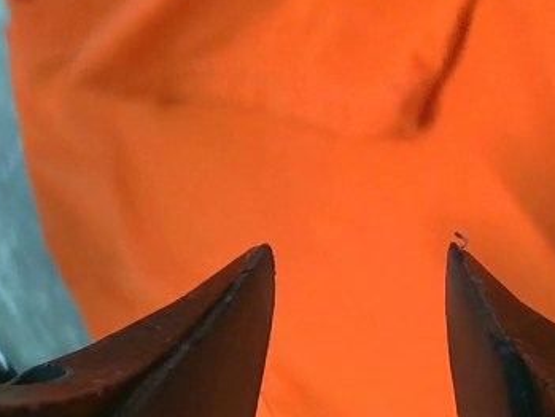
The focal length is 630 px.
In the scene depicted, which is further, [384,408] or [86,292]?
[86,292]

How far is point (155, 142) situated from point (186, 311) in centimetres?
19.5

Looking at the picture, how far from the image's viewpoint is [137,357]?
0.088 meters

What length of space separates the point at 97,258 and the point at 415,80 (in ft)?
0.691

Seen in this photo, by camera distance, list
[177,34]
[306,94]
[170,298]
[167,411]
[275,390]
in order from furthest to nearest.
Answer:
1. [170,298]
2. [275,390]
3. [177,34]
4. [306,94]
5. [167,411]

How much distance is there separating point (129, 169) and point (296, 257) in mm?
103

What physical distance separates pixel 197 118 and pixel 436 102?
11.4 cm

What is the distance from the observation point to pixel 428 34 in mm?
185

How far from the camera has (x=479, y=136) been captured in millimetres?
183

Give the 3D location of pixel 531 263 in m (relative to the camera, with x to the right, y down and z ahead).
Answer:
(0.078, 0.017, 0.184)

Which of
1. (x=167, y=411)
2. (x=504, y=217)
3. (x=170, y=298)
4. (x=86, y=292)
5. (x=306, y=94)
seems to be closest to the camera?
(x=167, y=411)

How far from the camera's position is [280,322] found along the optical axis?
0.879ft

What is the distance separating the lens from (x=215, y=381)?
103 millimetres

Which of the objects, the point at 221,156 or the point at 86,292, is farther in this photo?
the point at 86,292

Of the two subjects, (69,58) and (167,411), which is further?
(69,58)

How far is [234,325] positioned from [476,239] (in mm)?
108

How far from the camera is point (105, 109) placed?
31.0 centimetres

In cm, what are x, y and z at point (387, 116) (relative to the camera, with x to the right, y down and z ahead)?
(3.6, -3.0, 20.1)

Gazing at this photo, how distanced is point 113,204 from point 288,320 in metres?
0.112

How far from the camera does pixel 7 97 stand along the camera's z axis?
376mm

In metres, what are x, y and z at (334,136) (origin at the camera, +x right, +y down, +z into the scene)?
(0.020, -0.026, 0.220)

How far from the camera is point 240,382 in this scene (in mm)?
121

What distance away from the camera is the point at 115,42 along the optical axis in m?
0.242
